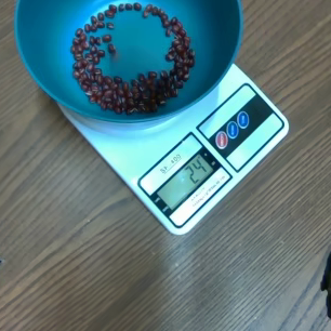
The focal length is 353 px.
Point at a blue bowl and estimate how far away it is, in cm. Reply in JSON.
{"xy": [47, 17], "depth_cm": 28.7}
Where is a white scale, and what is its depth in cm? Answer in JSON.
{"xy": [243, 126], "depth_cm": 32.5}
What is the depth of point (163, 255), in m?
0.309
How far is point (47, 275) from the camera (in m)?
0.301
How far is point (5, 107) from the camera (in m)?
0.340
